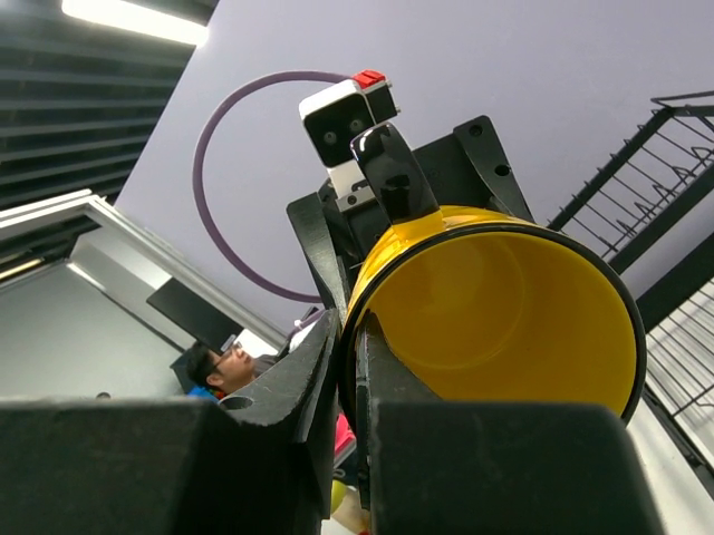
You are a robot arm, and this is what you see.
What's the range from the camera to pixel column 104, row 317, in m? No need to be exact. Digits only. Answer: 3.30
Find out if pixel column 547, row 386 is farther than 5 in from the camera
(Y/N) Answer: Y
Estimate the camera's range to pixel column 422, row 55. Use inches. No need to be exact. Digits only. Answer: 27
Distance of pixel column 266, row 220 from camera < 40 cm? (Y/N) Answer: N
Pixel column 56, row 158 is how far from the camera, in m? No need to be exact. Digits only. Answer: 2.70
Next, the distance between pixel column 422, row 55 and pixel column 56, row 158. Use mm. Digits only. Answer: 2868
